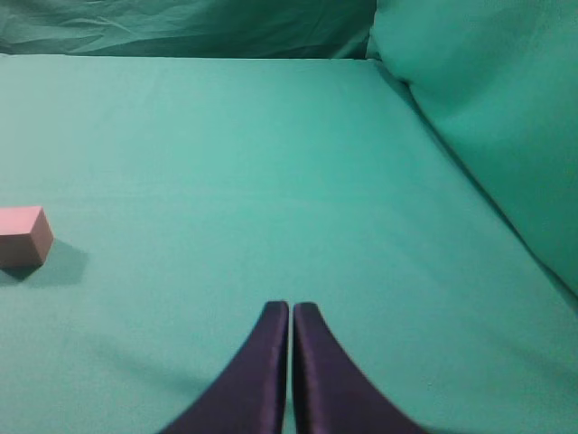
Comparing how far the spot at pixel column 4, row 233 and the spot at pixel column 302, row 209 are from the camera, the farther is the spot at pixel column 302, row 209.
From the viewpoint of this photo, the spot at pixel column 212, row 215 is fourteen inches away.
The real-world distance between the spot at pixel column 119, row 66 and the spot at pixel column 212, row 215 is approximately fourteen inches.
The range from the camera to the spot at pixel column 119, row 66 is twenty-four inches.
Between the spot at pixel column 468, row 344 and the spot at pixel column 409, row 258, the nearer to the camera turns out to be the spot at pixel column 468, row 344.
The range from the camera to the spot at pixel column 543, row 306 is twelve inches.
